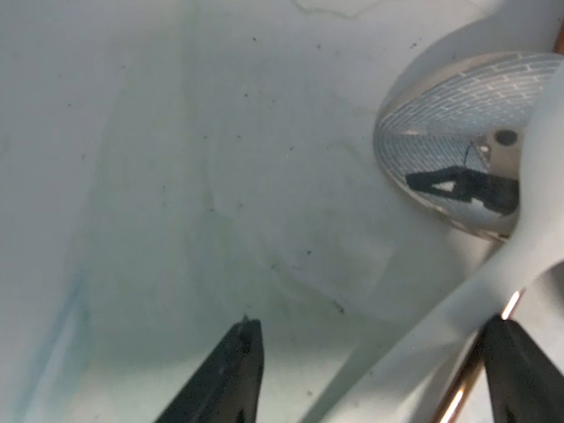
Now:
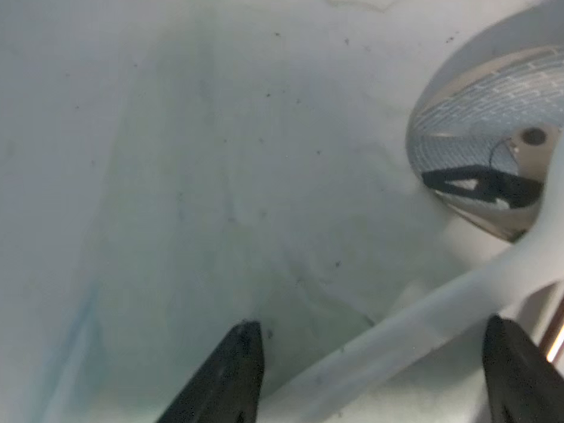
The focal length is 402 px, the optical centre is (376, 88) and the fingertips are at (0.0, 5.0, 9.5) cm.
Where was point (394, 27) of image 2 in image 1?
[361, 34]
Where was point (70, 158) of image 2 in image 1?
[60, 151]
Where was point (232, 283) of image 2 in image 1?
[211, 270]
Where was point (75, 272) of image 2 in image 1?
[65, 259]
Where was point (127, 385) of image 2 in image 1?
[113, 363]
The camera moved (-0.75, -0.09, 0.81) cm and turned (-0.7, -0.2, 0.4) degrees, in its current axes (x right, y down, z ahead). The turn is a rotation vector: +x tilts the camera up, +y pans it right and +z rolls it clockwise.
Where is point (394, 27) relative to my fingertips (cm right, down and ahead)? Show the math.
Match in image 1: (361, 34)
Lens distortion: small
Without the rotation = (361, 34) rotated by (0.7, 0.2, -0.4) degrees = (362, 29)
Disparity in x = 362 − 394 = -32 px
Pixels from centre = 362 − 376 = -14 px
Depth = (focal length × move right − pixels from centre × move ahead) ÷ disparity = (402 × (-0.75) − (-14) × 0.81) ÷ (-32) = (-301.5 − (-11.34)) ÷ (-32) = -290.16 ÷ (-32) = 9.1 cm
Right of the camera = (x − centre x) × depth ÷ focal length = (394 − 376) × 9.1 ÷ 402 = 0.4 cm
Down from the camera = (y − centre y) × depth ÷ focal length = (27 − 88) × 9.1 ÷ 402 = -1.4 cm
Offset = (right, down, depth) − fingertips = (0.4, -1.4, 9.1) − (0.0, 5.0, 9.5) = (0.4, -6.4, -0.4) cm
Between the fingers? no
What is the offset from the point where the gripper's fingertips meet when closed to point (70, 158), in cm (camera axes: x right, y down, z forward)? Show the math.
Match in image 1: (60, 151)
Lens distortion: small
Without the rotation = (60, 151) rotated by (0.7, 0.2, -0.4) degrees = (63, 148)
Disparity in y = 148 − 158 = -10 px
Pixels from centre = 148 − 88 = 60 px
Depth = (focal length × move down − pixels from centre × move ahead) ÷ disparity = (402 × (-0.09) − 60 × 0.81) ÷ (-10) = (-36.18 − 48.6) ÷ (-10) = -84.78 ÷ (-10) = 8.5 cm
Right of the camera ≈ -6.5 cm
Down from the camera ≈ 1.3 cm
Offset = (right, down, depth) − fingertips = (-6.5, 1.3, 8.5) − (0.0, 5.0, 9.5) = (-6.5, -3.7, -1.0) cm
Between the fingers? no
